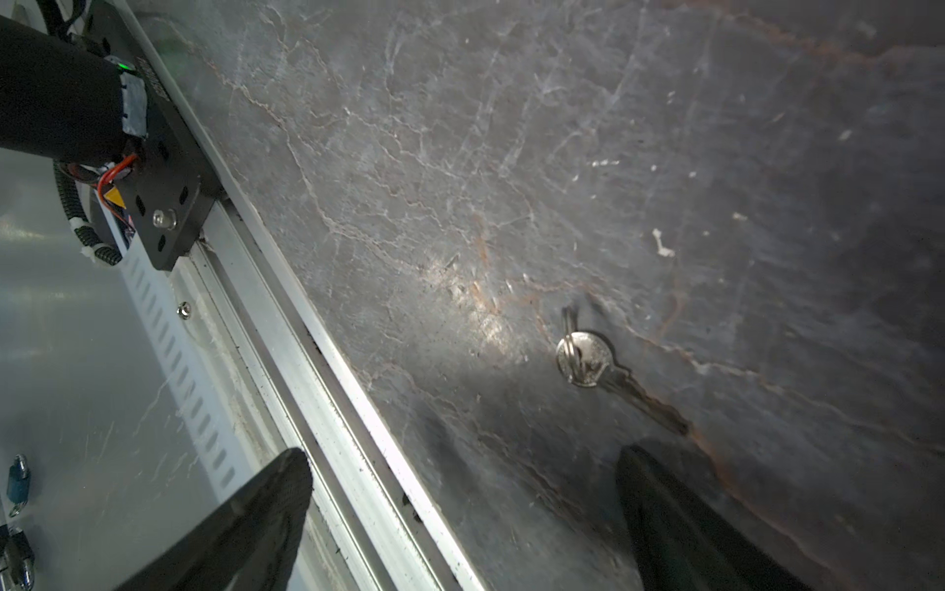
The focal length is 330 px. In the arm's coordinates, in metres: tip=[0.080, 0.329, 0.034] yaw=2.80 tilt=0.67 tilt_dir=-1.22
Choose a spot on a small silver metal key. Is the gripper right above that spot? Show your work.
Small silver metal key: at (588, 368)
Where the gripper would land: (492, 438)
Offset right in the image ~ 0.032 m
Offset up in the image ~ 0.026 m
Image right, in the arm's axes = (cos(yaw), sin(yaw)) = (cos(2.80), sin(2.80)) = (-0.942, 0.335)
Image up, in the arm's axes = (-sin(yaw), cos(yaw)) = (-0.335, -0.942)
Move = offset right * image right + offset up * image up = 0.032 * (-0.942, 0.335) + 0.026 * (-0.335, -0.942) = (-0.039, -0.014) m
New position = tip + move = (0.080, 0.329) + (-0.039, -0.014) = (0.041, 0.315) m
Length of the move = sqrt((-0.039)**2 + (-0.014)**2) = 0.041 m
Lined up (within 0.02 m)? 0.041 >= 0.02, so no
